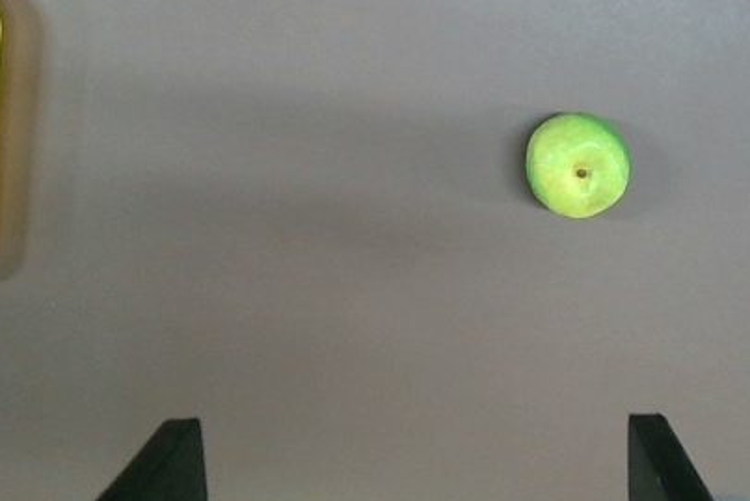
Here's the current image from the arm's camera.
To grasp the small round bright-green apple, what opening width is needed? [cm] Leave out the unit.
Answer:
7.6
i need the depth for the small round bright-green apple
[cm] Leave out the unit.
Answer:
54.0
